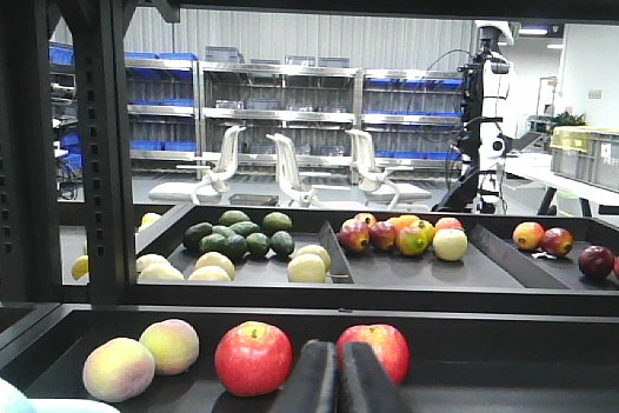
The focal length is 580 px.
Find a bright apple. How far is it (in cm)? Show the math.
Pixel: (254, 351)
Opposite edges: (214, 358), (292, 358)
Size in pixels = 292 − 214 = 78 px
Actual size ≈ 9.7 cm
Depth = focal length × actual size ÷ size in pixels = 580 × 9.7 ÷ 78 = 72.1 cm
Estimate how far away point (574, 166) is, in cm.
248.2
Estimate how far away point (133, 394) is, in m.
0.717
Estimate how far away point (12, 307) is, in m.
0.844
